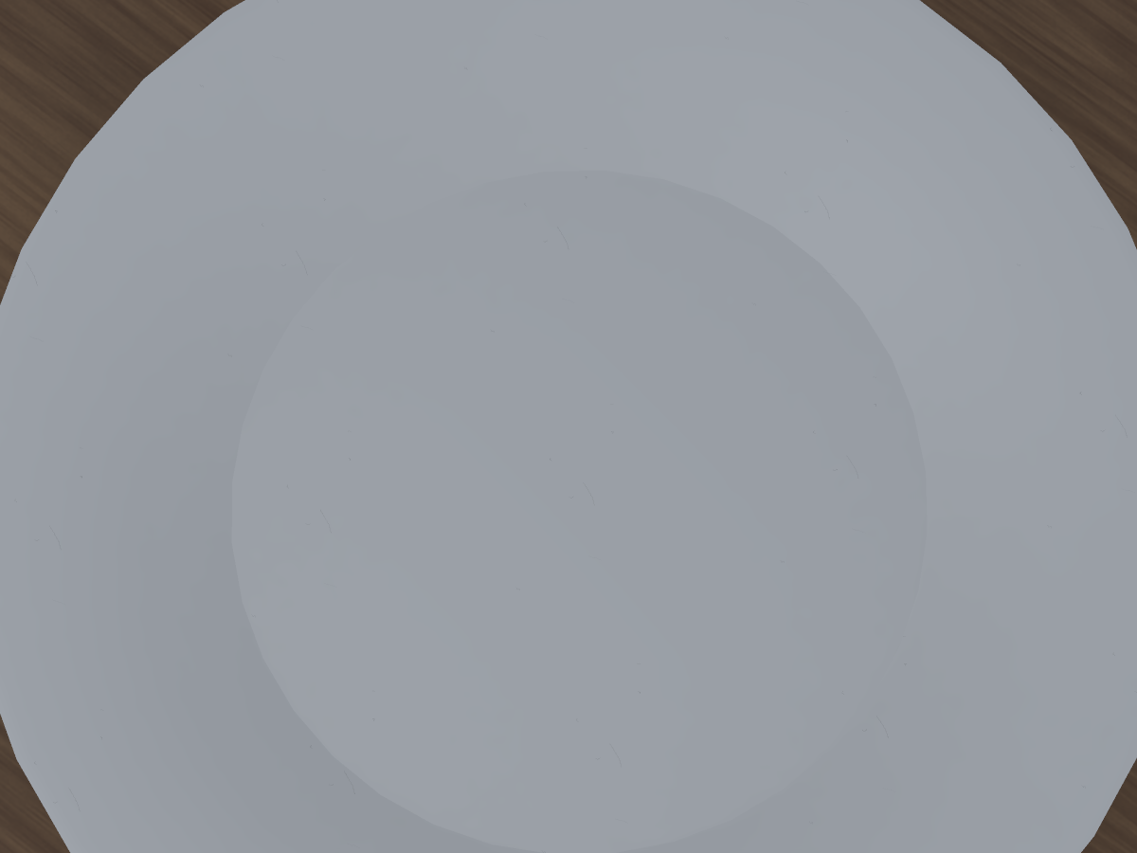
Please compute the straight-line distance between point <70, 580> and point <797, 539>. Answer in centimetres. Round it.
14 centimeters.
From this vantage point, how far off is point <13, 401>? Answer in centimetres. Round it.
100 centimeters.
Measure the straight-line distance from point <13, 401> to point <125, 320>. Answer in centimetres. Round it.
3 centimeters.
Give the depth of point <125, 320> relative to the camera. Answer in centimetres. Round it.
101 centimeters.
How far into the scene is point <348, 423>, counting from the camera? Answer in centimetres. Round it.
101 centimeters.
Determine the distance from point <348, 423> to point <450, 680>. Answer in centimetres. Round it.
5 centimeters.
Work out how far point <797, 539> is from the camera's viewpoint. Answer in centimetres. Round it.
101 centimeters.
